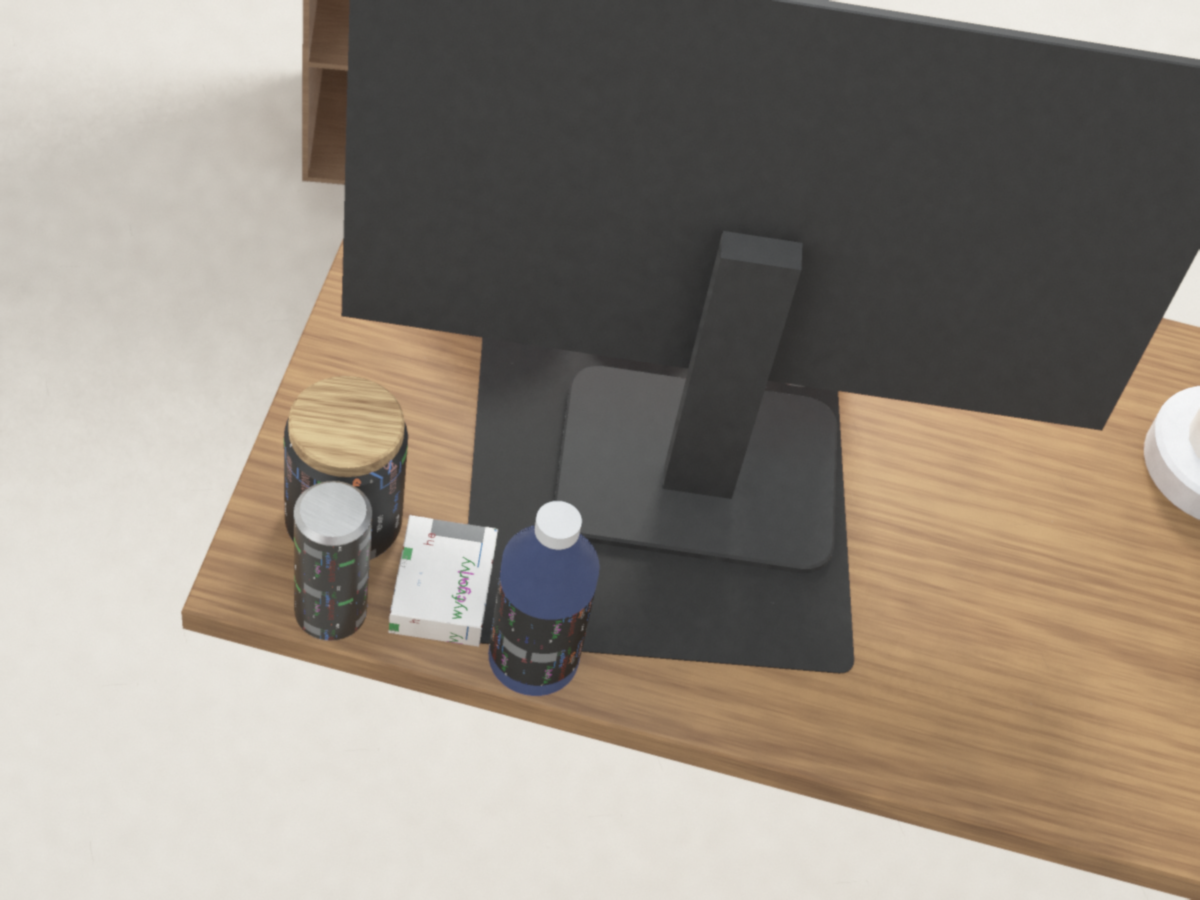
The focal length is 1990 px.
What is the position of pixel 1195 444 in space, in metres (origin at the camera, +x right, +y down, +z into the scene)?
(0.482, -0.004, 1.612)

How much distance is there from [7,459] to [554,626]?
1258 millimetres

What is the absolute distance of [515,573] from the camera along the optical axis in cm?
134.8

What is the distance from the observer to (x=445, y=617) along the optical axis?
1443 millimetres

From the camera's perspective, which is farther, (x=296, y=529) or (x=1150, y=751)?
(x=1150, y=751)

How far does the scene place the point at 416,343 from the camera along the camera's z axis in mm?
1629

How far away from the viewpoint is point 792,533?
1.55 metres

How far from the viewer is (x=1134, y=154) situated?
1.27 metres

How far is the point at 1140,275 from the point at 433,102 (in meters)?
0.49

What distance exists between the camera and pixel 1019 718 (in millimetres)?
1486

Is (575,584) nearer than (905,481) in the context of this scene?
Yes

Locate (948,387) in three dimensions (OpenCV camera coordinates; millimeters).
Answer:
(257, -46, 1468)

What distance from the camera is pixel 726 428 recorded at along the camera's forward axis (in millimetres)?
1488

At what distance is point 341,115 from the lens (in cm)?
281.9

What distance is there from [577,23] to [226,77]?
5.659 feet

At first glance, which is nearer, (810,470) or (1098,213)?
(1098,213)

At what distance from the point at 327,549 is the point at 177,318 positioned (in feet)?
4.26
